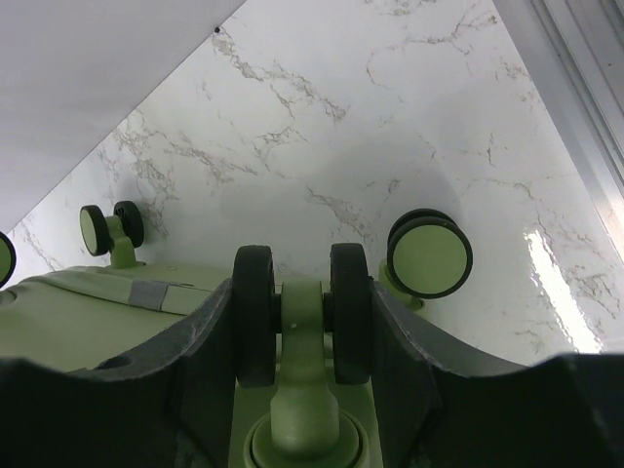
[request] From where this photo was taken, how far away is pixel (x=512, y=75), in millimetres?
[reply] Pixel (x=512, y=75) sits about 251 mm away.
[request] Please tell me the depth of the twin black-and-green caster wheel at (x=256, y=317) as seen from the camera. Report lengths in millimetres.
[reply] I'd say 127 mm.
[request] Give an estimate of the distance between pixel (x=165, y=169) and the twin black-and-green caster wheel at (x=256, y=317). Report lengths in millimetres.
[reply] Around 324 mm.
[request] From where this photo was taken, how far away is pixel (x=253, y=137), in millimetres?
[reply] I'd say 348 mm.
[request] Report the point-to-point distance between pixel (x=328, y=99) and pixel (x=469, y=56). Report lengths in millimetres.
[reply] Approximately 108 mm.
